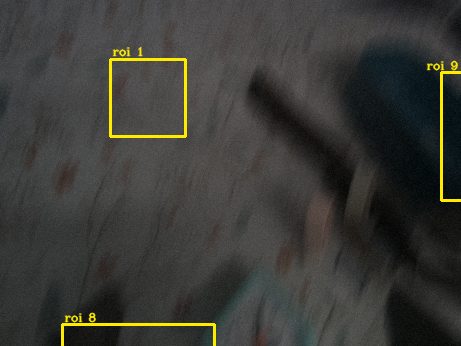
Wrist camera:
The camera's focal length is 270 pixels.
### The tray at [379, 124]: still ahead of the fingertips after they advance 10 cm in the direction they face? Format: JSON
{"answer": true}

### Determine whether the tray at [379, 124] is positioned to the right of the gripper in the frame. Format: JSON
{"answer": true}

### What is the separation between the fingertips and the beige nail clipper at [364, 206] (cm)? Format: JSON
{"answer_cm": 20.3}

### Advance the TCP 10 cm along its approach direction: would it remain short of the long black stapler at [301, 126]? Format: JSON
{"answer": true}

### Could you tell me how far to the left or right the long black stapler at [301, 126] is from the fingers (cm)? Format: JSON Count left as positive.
{"left_cm": -5.7}

